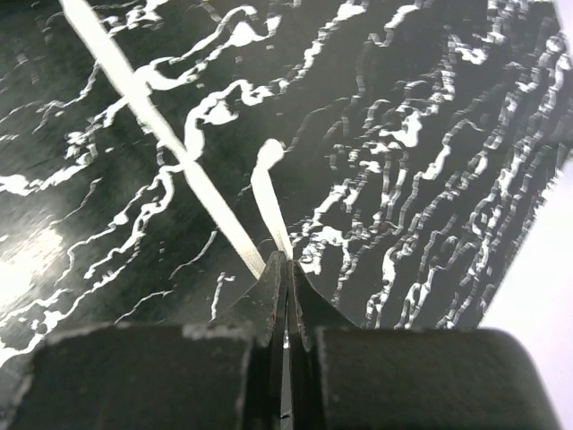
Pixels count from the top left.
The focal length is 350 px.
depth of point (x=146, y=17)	0.221 m
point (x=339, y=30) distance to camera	0.298 m
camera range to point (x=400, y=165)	0.347 m
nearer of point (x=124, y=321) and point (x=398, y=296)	point (x=124, y=321)
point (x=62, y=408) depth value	0.030 m
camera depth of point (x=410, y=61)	0.345 m
